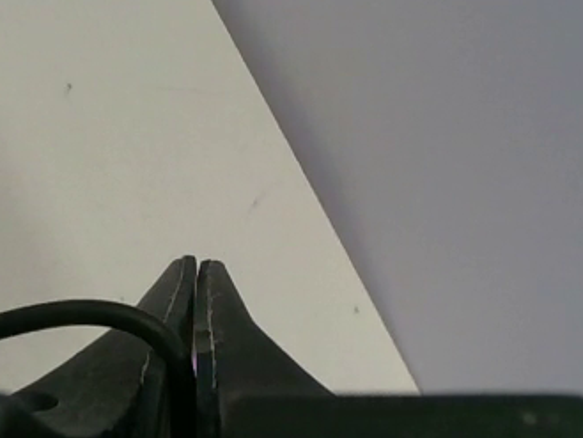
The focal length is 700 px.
(1) What's the distance from my viewpoint to the spot at pixel (176,243)?
Solution: around 49.9 cm
(2) Which has more distance from the camera: the spot at pixel (360,245) or the spot at pixel (185,100)?
Solution: the spot at pixel (360,245)
(3) How far off is the spot at pixel (257,256) from whoever took this picture?
Solution: around 54.6 cm
(4) Please compute the straight-line distance between the spot at pixel (310,242) and the spot at pixel (176,243).
Solution: around 13.4 cm
(5) I'd like to know the distance between the spot at pixel (472,297) and the spot at pixel (312,112).
Solution: around 19.8 cm
(6) What depth does the camera see the spot at pixel (312,112) at?
Solution: around 58.6 cm
(7) How far does the camera sit from the spot at pixel (310,242)?
Solution: around 58.9 cm
